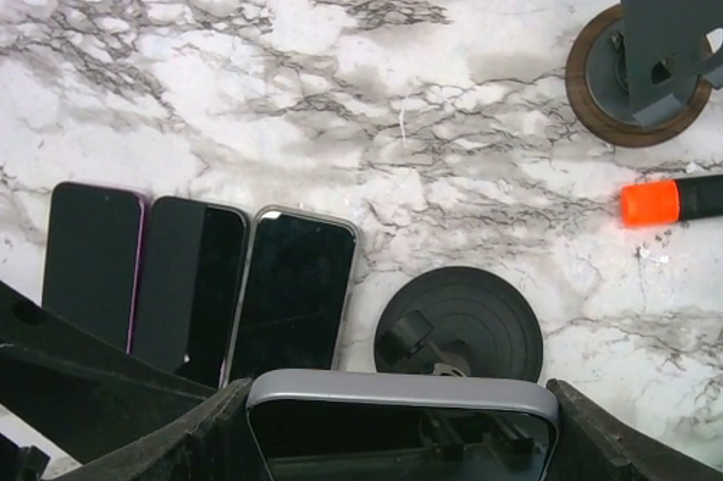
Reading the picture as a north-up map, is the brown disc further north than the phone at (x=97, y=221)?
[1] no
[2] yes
2

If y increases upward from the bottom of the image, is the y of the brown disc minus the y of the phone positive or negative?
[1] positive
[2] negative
1

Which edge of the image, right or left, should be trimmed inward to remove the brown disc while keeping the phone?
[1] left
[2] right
2

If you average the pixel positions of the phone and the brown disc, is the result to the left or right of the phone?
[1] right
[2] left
1

